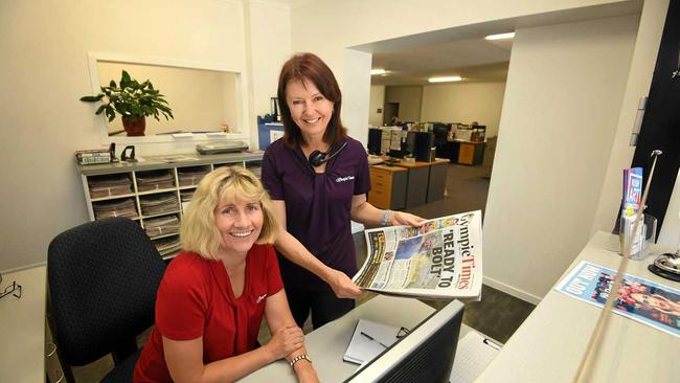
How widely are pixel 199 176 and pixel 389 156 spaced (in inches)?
131

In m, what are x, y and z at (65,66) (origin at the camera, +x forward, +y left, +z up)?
(2.46, 2.27, 1.03)

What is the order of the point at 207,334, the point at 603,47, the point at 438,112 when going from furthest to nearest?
the point at 438,112, the point at 603,47, the point at 207,334

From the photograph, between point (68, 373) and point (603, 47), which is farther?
point (603, 47)

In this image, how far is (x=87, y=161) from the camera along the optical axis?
2432mm

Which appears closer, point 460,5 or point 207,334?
point 207,334

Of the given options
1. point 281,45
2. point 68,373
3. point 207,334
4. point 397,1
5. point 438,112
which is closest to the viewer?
point 207,334

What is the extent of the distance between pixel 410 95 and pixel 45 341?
38.5 ft

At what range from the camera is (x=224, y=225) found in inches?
35.1

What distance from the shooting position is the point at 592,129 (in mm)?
2047

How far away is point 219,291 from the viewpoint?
89 cm

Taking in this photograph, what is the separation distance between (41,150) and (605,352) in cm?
367

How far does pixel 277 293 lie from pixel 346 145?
0.62 meters

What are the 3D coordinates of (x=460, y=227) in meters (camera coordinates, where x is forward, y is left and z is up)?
(0.93, -0.38, -0.11)

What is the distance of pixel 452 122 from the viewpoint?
10.4 metres

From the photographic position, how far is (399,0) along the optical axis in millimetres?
2490

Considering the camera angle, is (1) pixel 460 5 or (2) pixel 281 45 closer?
(1) pixel 460 5

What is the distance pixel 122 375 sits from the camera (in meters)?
1.10

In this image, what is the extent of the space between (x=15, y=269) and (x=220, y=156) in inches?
76.3

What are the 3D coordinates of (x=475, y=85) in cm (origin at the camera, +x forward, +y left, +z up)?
(973, -442, 347)

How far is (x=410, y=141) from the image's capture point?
4996 mm

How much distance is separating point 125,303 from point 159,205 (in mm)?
1836

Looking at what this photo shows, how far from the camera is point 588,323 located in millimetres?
829
